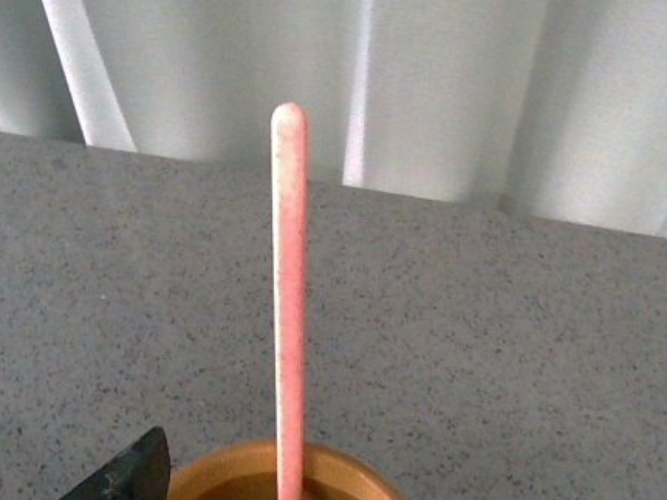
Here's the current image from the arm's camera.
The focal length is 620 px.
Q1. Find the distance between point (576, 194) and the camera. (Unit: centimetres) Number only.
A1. 41

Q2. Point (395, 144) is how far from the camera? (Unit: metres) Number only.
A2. 0.41

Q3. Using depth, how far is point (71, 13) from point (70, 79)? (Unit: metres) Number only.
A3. 0.06

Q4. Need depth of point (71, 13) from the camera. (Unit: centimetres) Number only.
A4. 39

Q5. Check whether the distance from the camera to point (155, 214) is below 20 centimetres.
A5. No

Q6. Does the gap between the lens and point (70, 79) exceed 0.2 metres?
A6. Yes

